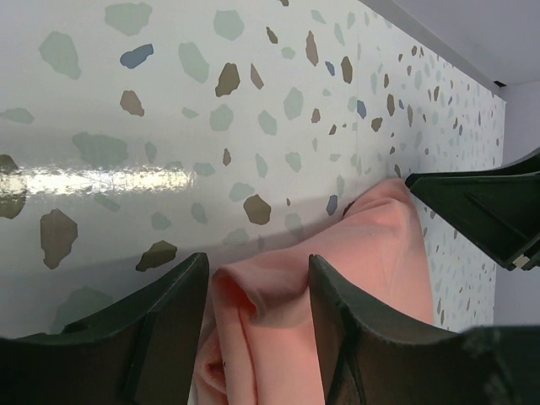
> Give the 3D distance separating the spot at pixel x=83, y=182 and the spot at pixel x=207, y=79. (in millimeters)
74
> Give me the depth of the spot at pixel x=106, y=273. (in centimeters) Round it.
13
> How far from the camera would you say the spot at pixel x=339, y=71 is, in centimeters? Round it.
23
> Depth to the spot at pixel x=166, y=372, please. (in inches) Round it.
3
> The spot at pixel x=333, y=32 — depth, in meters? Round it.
0.23
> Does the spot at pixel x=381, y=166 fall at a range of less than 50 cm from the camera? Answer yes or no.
Yes.
